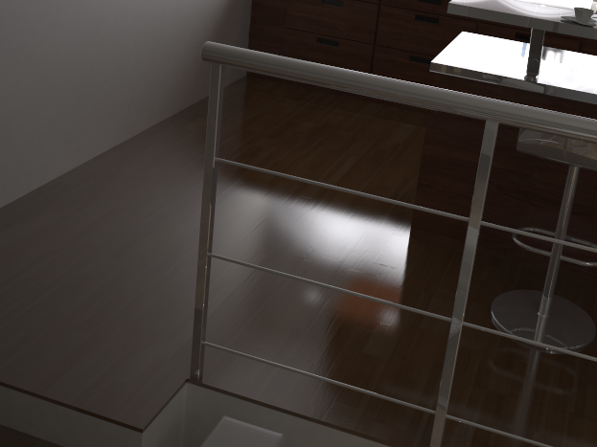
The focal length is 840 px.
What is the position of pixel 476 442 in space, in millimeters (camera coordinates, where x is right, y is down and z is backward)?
(520, 629, -2519)

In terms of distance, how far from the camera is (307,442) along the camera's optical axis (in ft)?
8.55

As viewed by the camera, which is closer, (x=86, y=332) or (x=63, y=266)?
(x=86, y=332)

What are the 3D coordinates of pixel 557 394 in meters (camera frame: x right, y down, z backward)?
(0.83, 0.55, -2.75)

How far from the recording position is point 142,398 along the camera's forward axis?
2.59 metres

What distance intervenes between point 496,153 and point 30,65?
1940 mm

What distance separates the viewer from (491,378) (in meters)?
2.80

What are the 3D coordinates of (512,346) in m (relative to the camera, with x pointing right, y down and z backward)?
(0.75, 0.42, -2.97)

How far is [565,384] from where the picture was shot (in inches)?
110

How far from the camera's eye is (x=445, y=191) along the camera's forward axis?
11.5 ft

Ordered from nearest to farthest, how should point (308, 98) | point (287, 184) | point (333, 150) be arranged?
1. point (287, 184)
2. point (333, 150)
3. point (308, 98)

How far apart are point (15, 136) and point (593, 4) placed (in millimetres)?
3605

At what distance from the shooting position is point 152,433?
255 centimetres

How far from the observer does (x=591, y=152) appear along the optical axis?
103 inches

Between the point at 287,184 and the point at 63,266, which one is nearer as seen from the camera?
the point at 63,266

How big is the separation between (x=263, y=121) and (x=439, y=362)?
2.31 meters

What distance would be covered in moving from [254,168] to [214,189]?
149 millimetres

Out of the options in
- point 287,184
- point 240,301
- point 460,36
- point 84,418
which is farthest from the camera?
point 287,184

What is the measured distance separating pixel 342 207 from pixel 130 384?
1.51 m

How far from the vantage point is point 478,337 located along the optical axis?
9.86ft

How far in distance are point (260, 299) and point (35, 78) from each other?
4.46 feet

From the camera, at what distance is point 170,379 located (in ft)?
8.77
